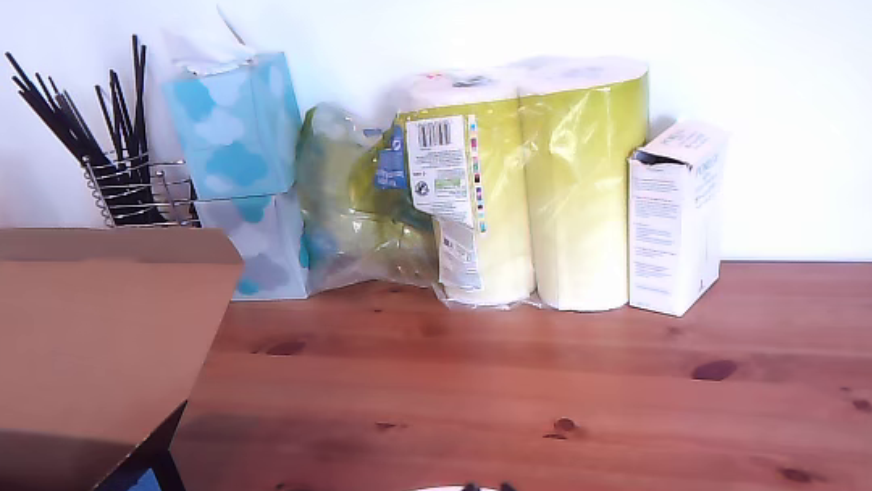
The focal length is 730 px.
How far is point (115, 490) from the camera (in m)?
0.400
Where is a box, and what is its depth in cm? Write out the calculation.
Position in the image: (675, 172)
Opposite edges: (668, 312), (679, 123)
Span in pixels = sqrt((679 - 668)^2 + (312 - 123)^2) = 189 px
True span ≈ 17.5 cm
Depth = focal length * true span / span in pixels = 730 * 17.5 / 189 = 67.6 cm
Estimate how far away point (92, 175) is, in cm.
85.7
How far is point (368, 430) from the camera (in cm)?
59.5
